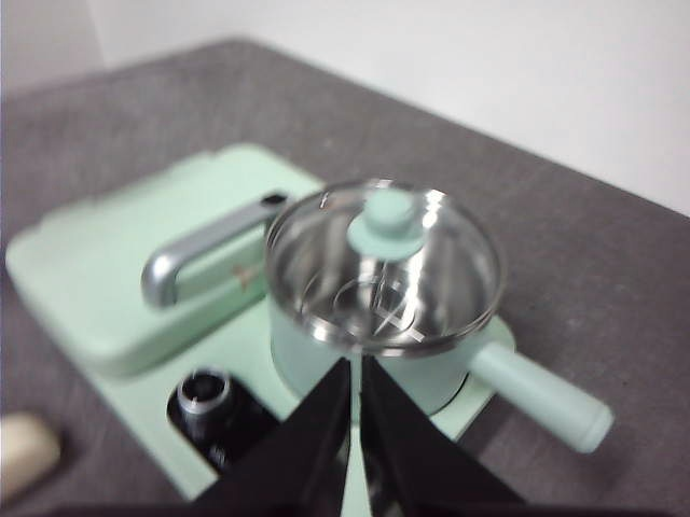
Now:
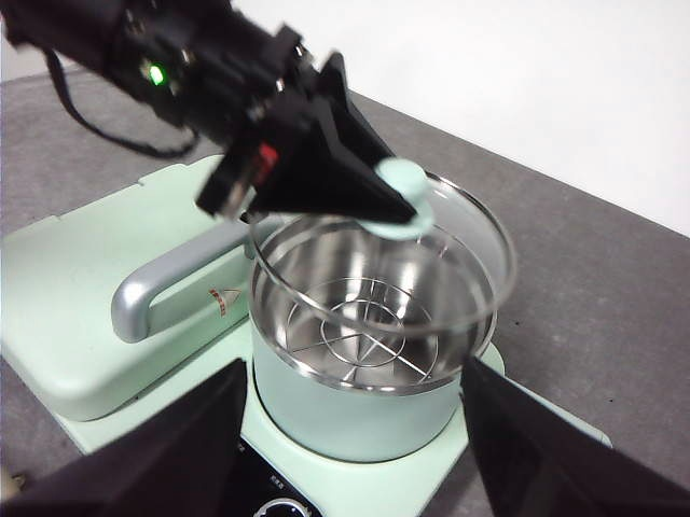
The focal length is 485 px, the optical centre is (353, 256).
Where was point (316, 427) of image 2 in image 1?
hidden
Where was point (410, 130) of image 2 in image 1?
[430, 125]
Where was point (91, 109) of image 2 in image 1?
[124, 109]
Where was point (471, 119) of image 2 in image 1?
[491, 112]
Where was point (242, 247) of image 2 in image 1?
[261, 225]
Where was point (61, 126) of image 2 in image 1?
[97, 123]
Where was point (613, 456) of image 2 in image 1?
on the gripper
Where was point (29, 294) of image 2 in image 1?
[67, 268]
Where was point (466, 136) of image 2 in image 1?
[486, 129]
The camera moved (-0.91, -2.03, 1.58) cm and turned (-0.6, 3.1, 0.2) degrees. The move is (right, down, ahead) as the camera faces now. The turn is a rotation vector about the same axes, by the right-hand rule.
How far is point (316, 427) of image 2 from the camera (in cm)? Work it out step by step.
Match in image 1: hidden, so can't triangulate
Depth ~ 29.4 cm
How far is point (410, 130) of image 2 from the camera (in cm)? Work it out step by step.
Match in image 1: (430, 125)
Lens distortion: small
Without the rotation = (430, 125) rotated by (0.6, -3.1, -0.2) degrees = (403, 120)
Parallax in y = 120 - 130 = -10 px
Pixels from centre = 120 - 256 = -136 px
Depth = (focal length * move down - pixels from centre * move ahead) / parallax = (485 * (-2.03) - (-136) * 1.58) / (-10) = (-984.55 - (-214.88)) / (-10) = -769.67 / (-10) = 77.0 cm
